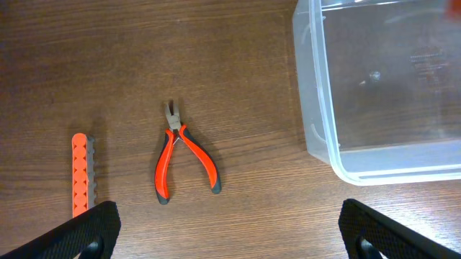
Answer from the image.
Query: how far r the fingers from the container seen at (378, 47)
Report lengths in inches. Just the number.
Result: 10.5
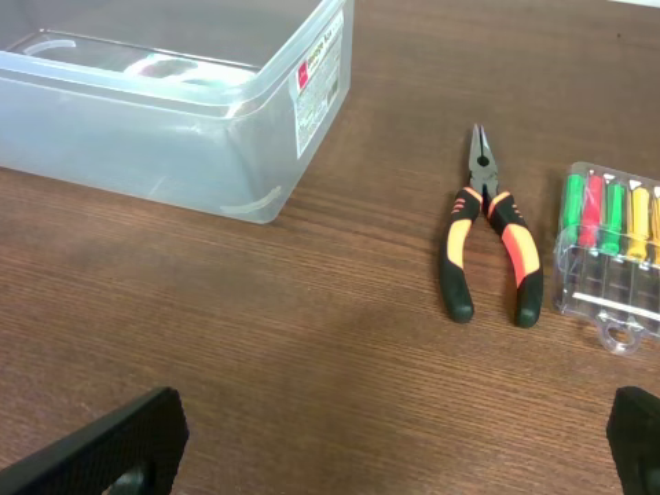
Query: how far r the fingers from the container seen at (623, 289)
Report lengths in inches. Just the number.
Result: 7.6
